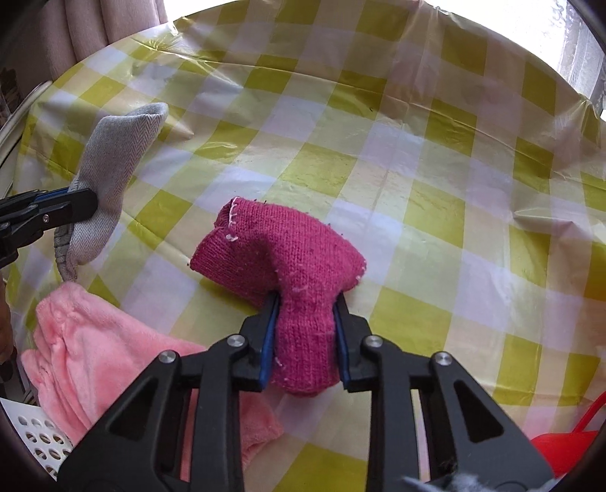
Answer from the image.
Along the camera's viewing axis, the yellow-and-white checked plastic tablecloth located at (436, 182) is 191 millimetres out.
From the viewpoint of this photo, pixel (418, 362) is 68 millimetres away.
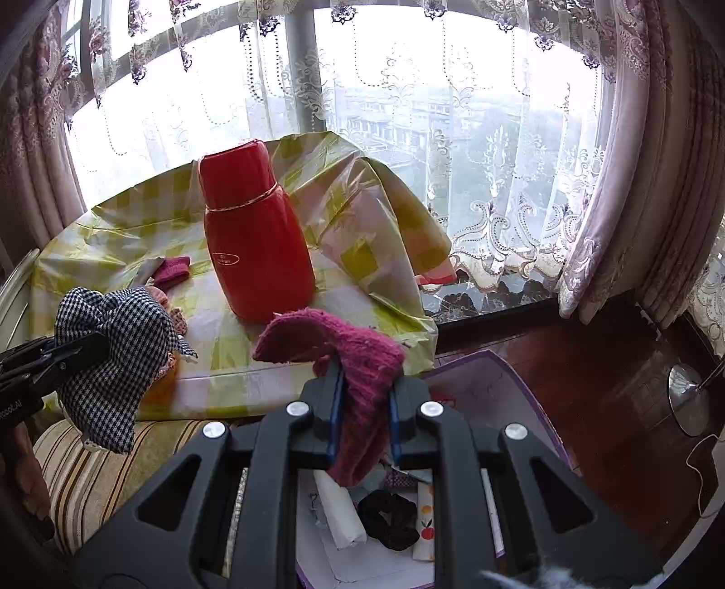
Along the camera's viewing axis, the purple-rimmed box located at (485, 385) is 369 millimetres out.
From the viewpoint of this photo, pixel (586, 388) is 834 millimetres away.
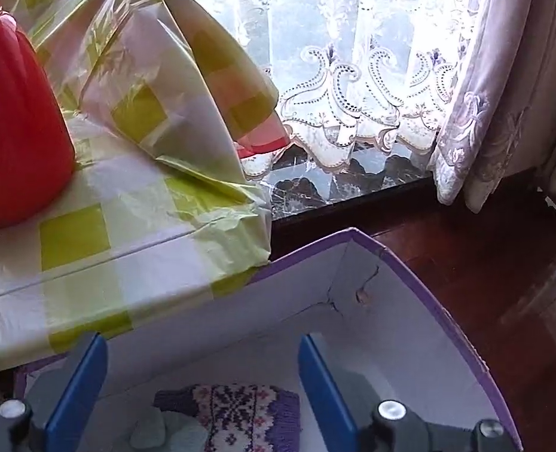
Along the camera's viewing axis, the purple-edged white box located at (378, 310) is 330 millimetres out.
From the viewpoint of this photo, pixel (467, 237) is 1181 millimetres away.
